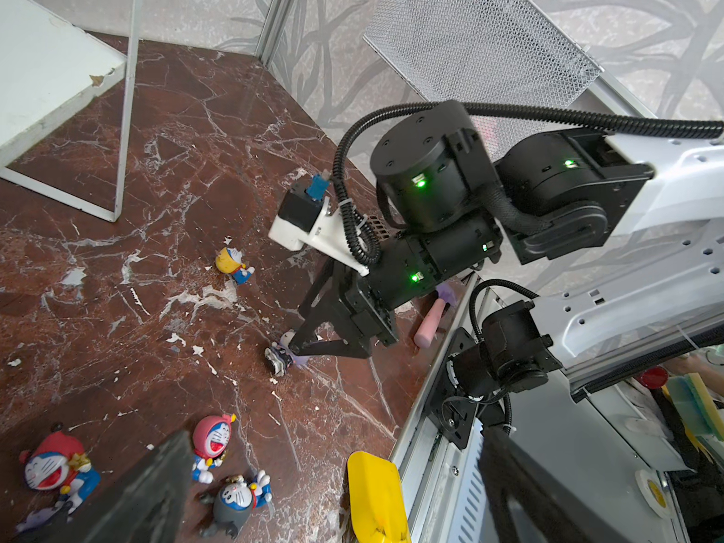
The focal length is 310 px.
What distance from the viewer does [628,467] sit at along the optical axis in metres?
0.66

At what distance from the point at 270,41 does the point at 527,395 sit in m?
0.92

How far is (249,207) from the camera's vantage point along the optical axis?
0.44m

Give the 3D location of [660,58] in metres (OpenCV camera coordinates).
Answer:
(0.449, -0.302, 0.513)

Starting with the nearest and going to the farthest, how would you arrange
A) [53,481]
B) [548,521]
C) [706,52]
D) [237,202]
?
[548,521] → [53,481] → [237,202] → [706,52]

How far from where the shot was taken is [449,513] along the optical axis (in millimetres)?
362

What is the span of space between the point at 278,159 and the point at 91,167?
11.03 inches

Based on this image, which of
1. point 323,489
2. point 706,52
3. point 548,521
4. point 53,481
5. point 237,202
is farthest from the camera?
point 706,52

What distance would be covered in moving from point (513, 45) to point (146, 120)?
59.6 centimetres

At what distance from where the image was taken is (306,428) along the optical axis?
31.7cm

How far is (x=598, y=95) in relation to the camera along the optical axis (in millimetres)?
534

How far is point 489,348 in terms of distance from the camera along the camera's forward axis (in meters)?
0.43

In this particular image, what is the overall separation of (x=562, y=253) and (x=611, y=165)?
6.2 cm

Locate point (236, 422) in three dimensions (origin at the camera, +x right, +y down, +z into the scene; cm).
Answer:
(-11.7, 13.0, 28.0)

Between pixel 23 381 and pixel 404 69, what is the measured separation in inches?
26.69

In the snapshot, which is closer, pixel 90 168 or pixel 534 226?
pixel 534 226

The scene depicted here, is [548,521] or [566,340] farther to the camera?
[566,340]

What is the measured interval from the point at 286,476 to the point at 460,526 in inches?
8.51

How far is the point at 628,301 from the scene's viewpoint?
1.154 feet

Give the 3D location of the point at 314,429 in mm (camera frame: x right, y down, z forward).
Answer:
(-51, 154, 321)

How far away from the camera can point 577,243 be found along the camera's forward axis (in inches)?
8.98

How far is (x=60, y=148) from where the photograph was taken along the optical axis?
31.7 centimetres

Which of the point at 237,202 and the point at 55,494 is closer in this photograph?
the point at 55,494
